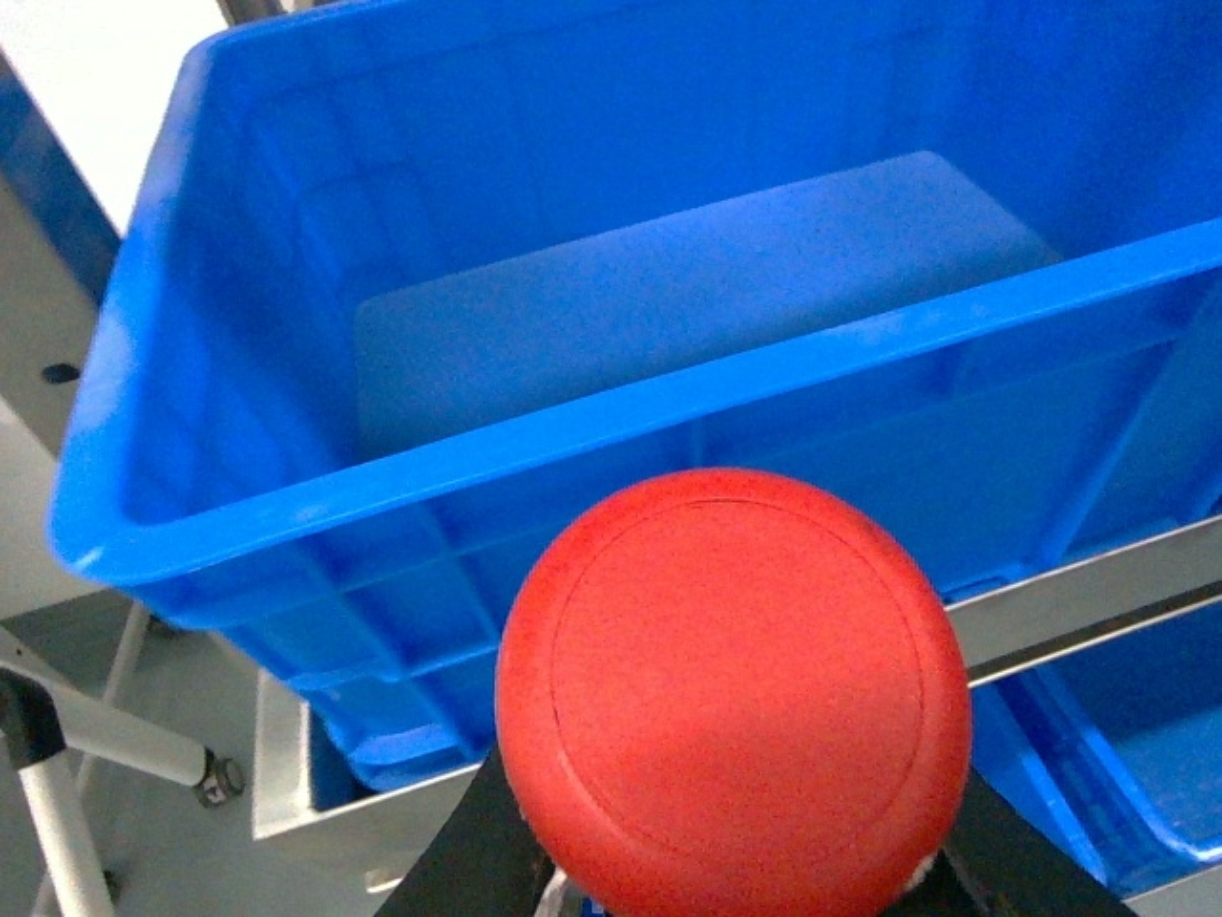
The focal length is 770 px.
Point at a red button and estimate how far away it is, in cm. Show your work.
Pixel: (736, 694)
Opposite edges: (495, 693), (969, 693)
Size in pixels = 969 - 495 = 474 px
Actual size ≈ 4.0 cm
Depth = focal length * actual size / size in pixels = 770 * 4.0 / 474 = 6.5 cm
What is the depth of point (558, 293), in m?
0.463
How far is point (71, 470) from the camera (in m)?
0.179
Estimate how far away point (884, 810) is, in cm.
6.0
